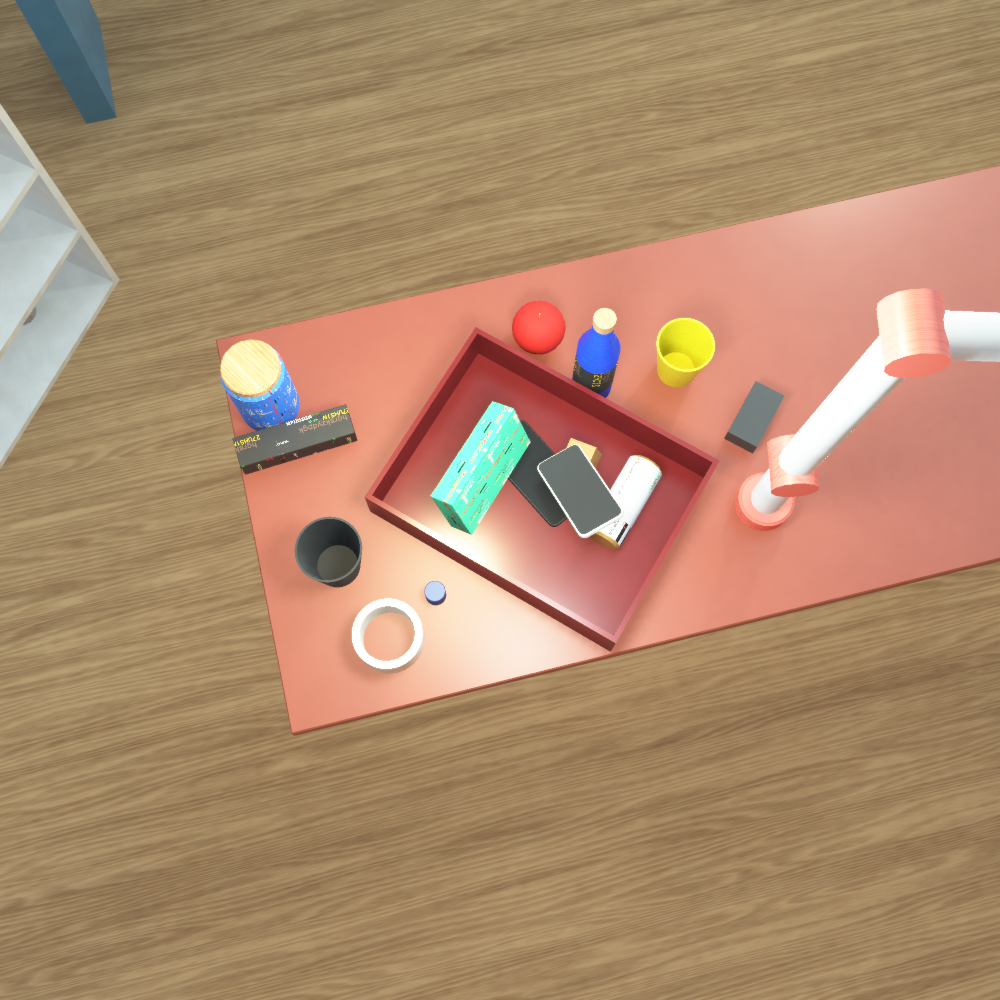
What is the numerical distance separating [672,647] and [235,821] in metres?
1.008

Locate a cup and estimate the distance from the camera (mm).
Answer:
(329, 551), 1653 mm

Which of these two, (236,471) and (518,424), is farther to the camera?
(236,471)

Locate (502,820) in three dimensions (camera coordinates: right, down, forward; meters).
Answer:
(0.005, 0.677, 2.432)

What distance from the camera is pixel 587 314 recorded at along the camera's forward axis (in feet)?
5.780

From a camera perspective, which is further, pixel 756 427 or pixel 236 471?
pixel 236 471

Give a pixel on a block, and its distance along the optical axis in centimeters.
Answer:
[754, 417], 168.3 centimeters

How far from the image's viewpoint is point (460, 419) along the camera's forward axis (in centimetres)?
171.0

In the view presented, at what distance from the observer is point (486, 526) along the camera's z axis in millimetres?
1664

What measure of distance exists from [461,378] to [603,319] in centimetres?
29.7

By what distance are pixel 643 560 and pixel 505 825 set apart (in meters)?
1.002

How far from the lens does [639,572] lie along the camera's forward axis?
1646mm

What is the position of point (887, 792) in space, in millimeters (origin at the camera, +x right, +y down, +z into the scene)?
(824, 622, 2449)

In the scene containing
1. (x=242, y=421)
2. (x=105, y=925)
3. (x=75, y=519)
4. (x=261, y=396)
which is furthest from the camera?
(x=75, y=519)

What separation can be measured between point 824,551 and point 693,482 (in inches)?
8.31

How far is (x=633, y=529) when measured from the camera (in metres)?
1.663

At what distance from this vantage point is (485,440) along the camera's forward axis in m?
1.594

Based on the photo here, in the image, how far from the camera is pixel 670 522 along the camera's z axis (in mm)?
1666

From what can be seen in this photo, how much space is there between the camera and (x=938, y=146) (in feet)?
9.482
